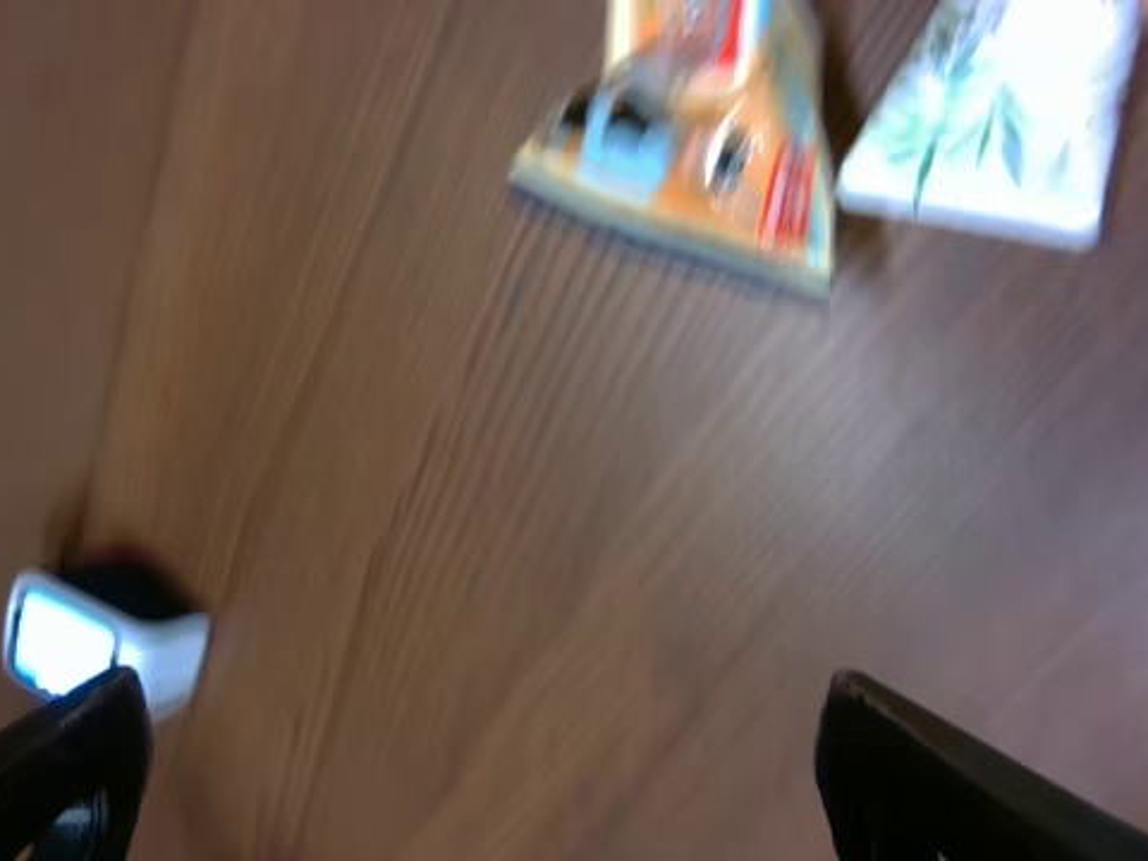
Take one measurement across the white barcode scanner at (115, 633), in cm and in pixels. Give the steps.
True size ~ 14.1 cm
Edge pixels: (8, 611), (205, 653)
Size in pixels = sqrt((205 - 8)**2 + (653 - 611)**2) = 201 px
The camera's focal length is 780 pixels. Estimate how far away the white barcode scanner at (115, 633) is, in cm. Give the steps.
Depth = focal length * true size / size in pixels = 780 * 14.1 / 201 = 54.7 cm
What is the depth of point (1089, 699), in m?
0.300
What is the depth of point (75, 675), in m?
0.563
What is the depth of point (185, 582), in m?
0.591
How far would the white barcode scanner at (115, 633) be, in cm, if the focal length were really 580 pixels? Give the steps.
Depth = focal length * true size / size in pixels = 580 * 14.1 / 201 = 40.7 cm
